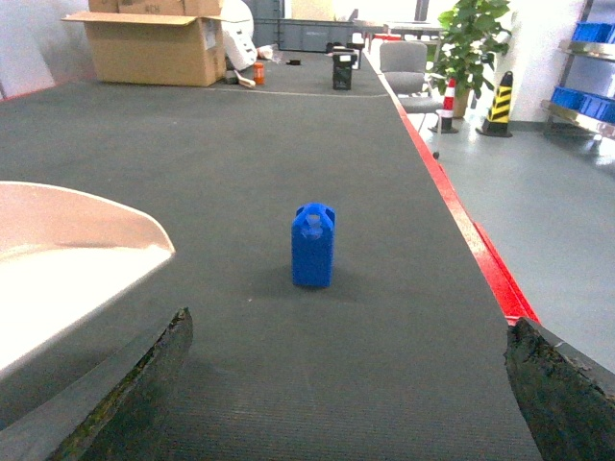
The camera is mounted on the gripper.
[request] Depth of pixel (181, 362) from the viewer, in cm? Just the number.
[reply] 9.7
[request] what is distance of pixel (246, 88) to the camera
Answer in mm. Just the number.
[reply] 1589
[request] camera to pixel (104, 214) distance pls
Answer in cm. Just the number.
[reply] 32.9
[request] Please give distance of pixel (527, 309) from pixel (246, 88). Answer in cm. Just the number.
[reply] 145.8
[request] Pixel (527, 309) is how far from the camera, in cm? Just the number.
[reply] 42.3
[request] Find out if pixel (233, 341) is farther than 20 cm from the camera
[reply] yes
